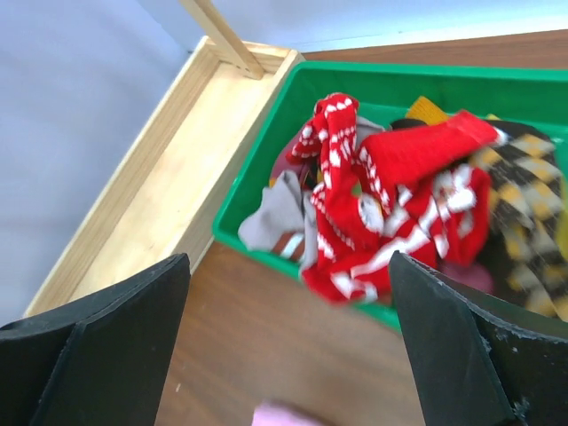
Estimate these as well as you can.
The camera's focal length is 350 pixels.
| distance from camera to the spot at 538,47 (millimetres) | 361 |
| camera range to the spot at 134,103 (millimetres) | 666 |
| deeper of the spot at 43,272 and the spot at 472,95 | spot at 43,272 |
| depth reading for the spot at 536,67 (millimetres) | 353 |
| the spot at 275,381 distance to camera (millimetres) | 371 |
